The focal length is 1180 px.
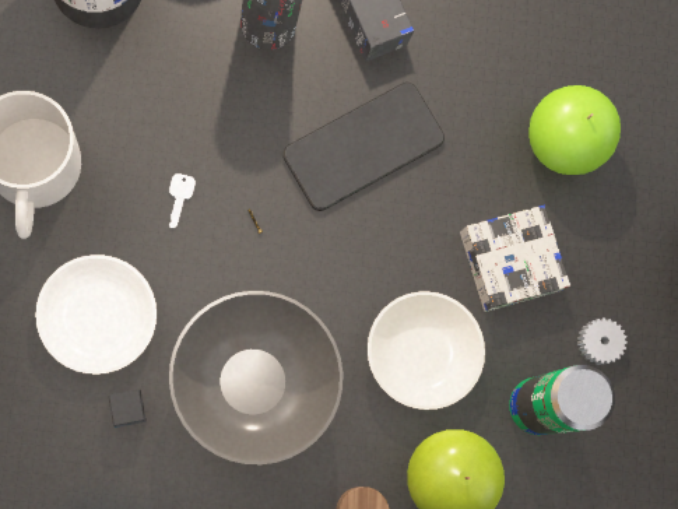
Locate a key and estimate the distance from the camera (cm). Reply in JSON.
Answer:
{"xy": [181, 195], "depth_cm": 108.3}

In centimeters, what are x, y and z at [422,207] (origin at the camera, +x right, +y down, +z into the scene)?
(7.8, -4.4, 111.3)

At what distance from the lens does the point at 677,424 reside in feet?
3.63

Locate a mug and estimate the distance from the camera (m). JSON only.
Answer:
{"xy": [27, 153], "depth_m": 1.071}

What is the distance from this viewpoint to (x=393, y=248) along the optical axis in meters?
1.10

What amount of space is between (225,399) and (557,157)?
1.213 feet

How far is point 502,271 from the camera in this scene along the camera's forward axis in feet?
3.55

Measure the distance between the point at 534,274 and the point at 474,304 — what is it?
0.201 ft

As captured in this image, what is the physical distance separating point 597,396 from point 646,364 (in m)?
0.17

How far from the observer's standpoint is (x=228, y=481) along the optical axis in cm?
104.4

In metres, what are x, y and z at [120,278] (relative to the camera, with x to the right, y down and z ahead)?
(-0.198, 0.022, 1.057)

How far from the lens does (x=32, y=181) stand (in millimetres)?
1067

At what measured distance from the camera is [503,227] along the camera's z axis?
1.09 metres

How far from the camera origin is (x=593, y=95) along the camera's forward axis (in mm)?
1080

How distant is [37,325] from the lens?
102.9cm

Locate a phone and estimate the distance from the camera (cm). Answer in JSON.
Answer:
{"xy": [364, 146], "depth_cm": 110.8}
